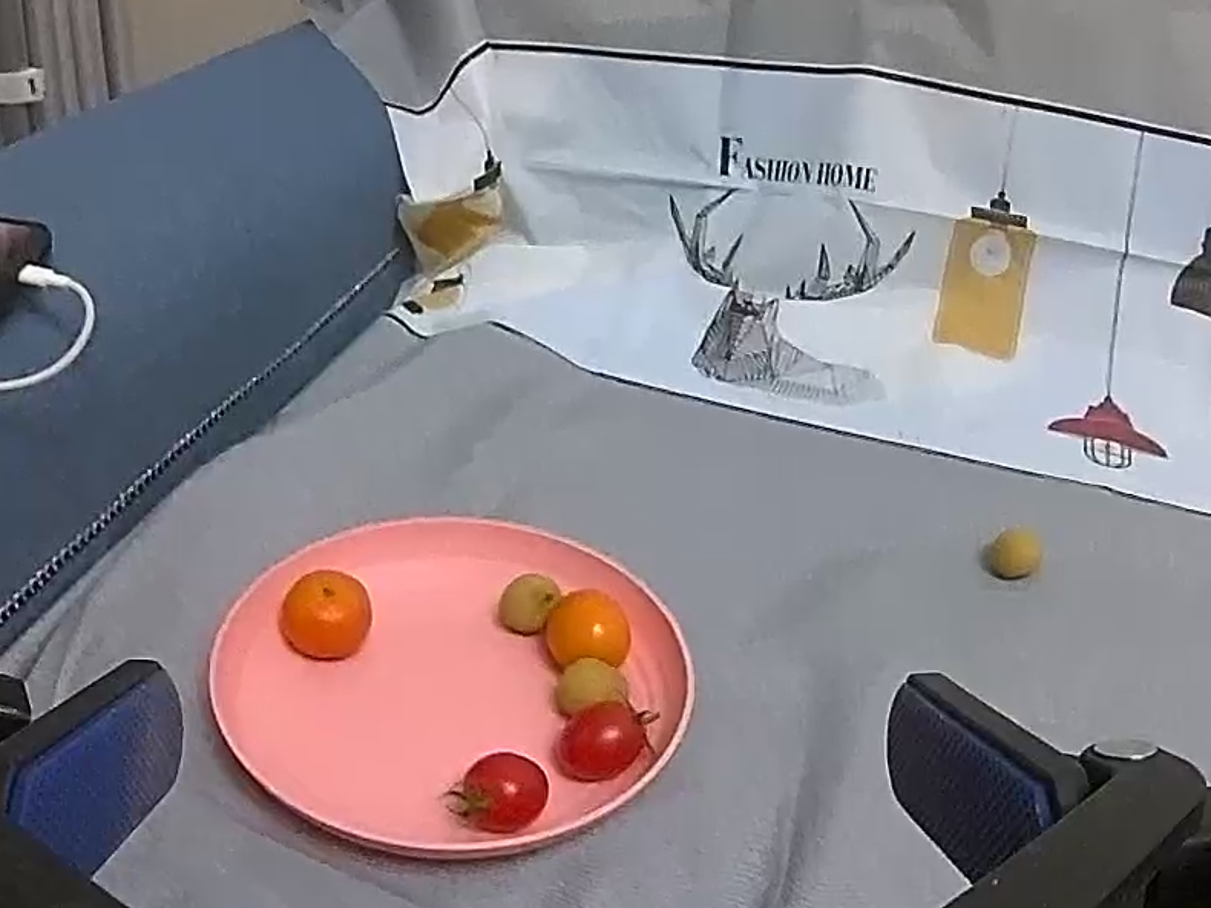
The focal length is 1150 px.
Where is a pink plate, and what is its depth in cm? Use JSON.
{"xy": [364, 741], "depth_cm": 45.4}
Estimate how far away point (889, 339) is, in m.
0.759
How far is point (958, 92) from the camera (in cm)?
74.3
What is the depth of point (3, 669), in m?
0.442
